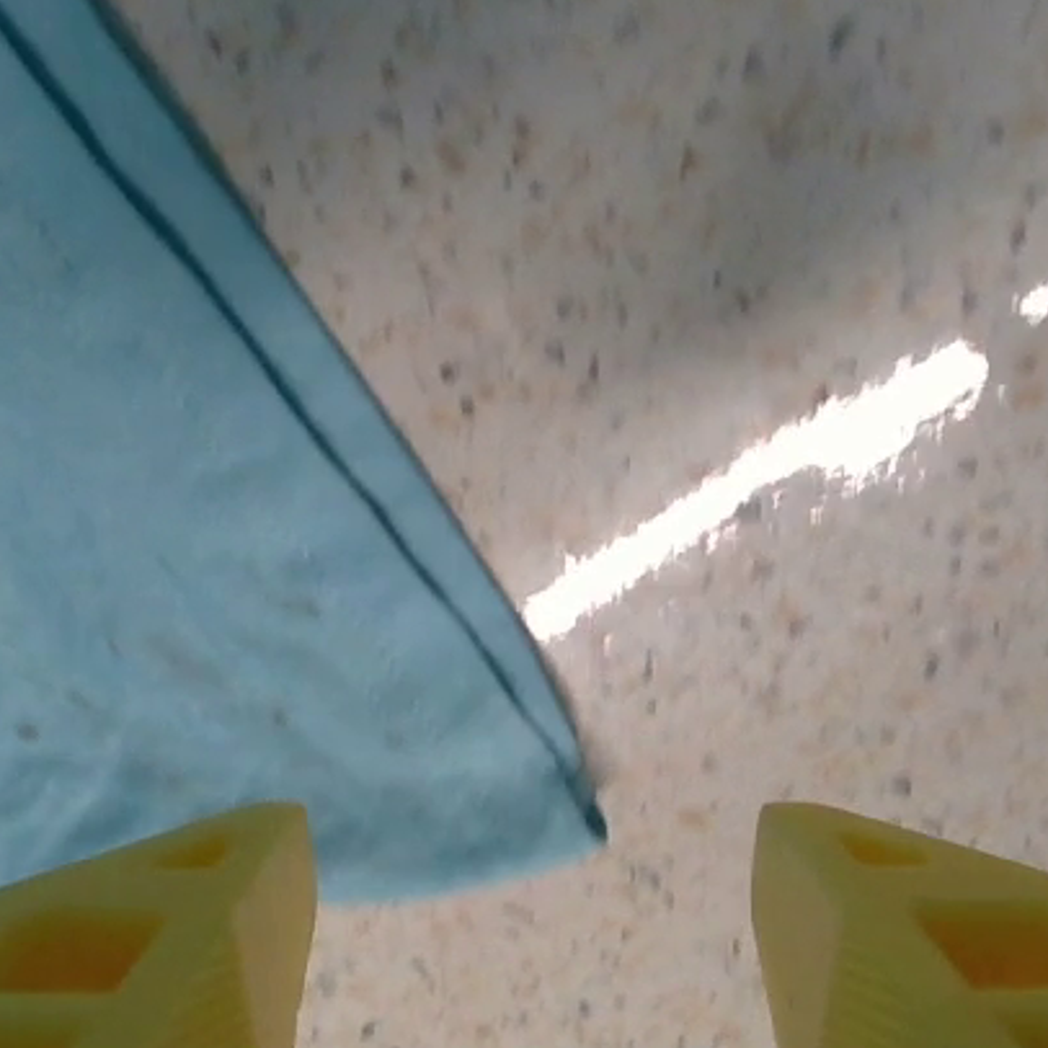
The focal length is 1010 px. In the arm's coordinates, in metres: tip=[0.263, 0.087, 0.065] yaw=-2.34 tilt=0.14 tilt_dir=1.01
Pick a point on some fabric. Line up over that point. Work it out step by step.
Fabric: pixel (76, 564)
Going straight down, the gripper lands at: (584, 538)
Offset right in the image ≈ -0.078 m
Offset up in the image ≈ -0.010 m
Image right, in the arm's axes = (cos(yaw), sin(yaw)) = (cos(-2.34), sin(-2.34)) = (-0.696, -0.718)
Image up, in the arm's axes = (-sin(yaw), cos(yaw)) = (0.718, -0.696)
Move = offset right × image right + offset up × image up = -0.078 × (-0.696, -0.718) + (-0.010) × (0.718, -0.696) = (0.047, 0.063) m
New position = tip + move = (0.263, 0.087) + (0.047, 0.063) = (0.310, 0.150) m
Length of the move = √(0.047² + 0.063²) = 0.079 m
Lined up before the move (within 0.02 m)? 0.079 ≥ 0.02, so no
